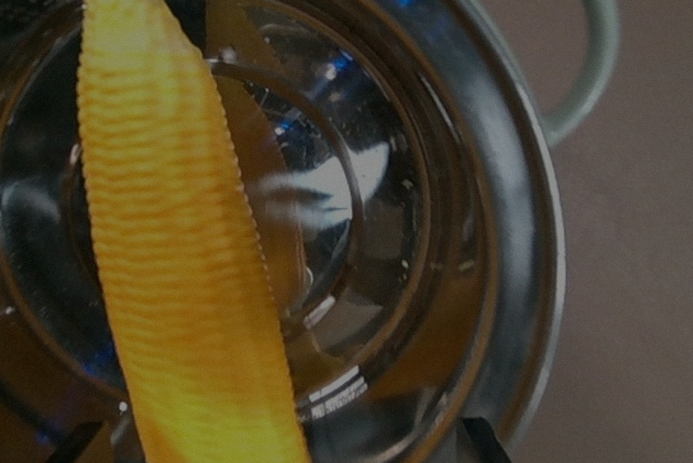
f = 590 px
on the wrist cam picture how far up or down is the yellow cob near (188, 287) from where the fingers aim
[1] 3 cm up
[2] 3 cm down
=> 1
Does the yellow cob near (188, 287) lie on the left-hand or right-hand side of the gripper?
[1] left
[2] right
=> 1
